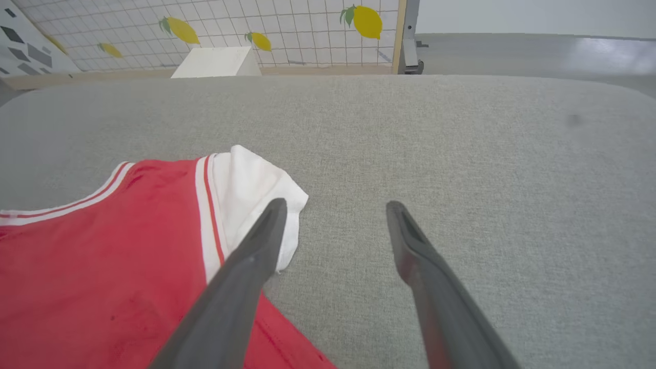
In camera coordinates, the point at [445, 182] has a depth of 0.225 meters.
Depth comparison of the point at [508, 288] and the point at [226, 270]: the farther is the point at [508, 288].
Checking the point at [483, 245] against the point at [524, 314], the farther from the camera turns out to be the point at [483, 245].
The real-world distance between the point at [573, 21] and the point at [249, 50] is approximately 1.065 meters.
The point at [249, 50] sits 0.822 meters from the camera.
